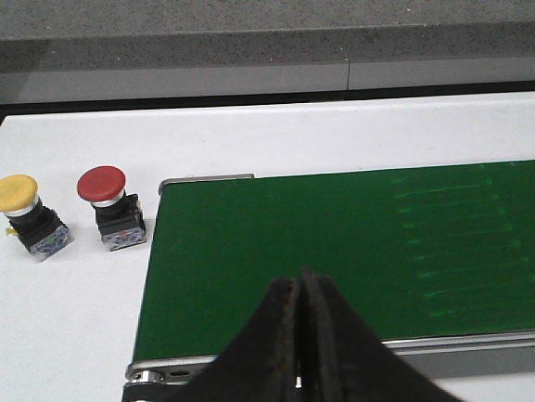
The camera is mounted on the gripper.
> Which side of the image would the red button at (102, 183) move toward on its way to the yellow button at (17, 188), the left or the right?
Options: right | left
left
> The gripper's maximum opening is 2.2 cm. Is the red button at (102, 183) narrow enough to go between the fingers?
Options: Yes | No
No
